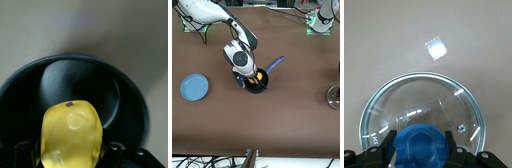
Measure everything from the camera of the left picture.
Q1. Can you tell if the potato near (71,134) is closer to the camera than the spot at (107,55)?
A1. Yes.

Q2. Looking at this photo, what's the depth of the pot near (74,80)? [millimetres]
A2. 200

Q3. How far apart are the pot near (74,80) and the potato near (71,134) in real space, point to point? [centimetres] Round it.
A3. 9

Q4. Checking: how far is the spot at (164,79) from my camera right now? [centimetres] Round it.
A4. 21

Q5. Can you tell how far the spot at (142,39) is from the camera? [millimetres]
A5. 197

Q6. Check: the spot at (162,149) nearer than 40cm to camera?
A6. Yes.

